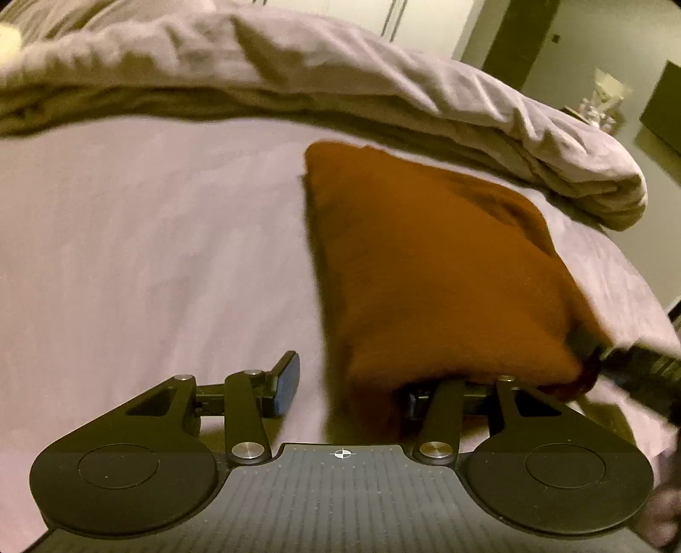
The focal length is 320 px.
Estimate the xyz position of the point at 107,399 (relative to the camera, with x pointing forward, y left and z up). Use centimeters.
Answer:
(12.5, 12.4, -6.3)

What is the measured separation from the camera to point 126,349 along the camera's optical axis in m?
0.149

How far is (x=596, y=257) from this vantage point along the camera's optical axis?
1.233ft

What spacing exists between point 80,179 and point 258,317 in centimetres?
25.4

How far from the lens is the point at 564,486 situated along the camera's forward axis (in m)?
0.041

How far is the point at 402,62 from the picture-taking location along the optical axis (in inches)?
14.36

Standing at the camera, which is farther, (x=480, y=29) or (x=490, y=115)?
(x=480, y=29)

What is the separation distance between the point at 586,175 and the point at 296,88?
1.611 feet

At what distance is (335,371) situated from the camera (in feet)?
0.571

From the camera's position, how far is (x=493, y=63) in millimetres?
2723

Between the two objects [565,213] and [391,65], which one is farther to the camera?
[565,213]

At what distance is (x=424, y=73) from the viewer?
14.55 inches

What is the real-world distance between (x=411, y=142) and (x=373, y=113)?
7.5 centimetres

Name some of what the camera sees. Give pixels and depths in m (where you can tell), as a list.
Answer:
- rumpled duvet [383,85]: 0.370 m
- mauve bed sheet [149,255]: 0.199 m
- rust-brown knit garment [430,272]

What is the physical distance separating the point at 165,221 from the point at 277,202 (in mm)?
98

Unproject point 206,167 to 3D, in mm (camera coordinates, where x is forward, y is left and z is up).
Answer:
(287, 137, 114)

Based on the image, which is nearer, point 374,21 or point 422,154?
point 422,154

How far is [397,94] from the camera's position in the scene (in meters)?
0.379
